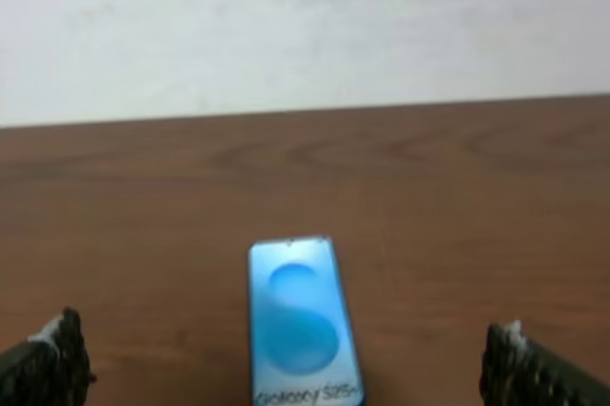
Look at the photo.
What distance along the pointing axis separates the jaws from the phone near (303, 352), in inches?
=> 7.0
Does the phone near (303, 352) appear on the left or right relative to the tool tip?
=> right
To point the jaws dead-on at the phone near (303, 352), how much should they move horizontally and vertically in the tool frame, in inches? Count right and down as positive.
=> (0.4, 7.1)
